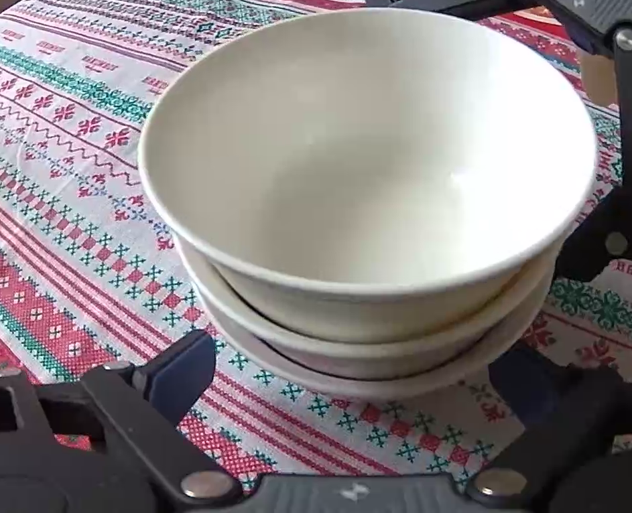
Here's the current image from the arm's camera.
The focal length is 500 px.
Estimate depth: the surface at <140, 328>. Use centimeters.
18.7 centimeters
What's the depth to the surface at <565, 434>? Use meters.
0.072 meters
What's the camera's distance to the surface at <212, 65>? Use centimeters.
13.7 centimeters
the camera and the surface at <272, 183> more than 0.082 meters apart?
yes
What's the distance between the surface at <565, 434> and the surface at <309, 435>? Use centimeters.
10.4 centimeters
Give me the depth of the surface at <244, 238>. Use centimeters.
14.0 centimeters
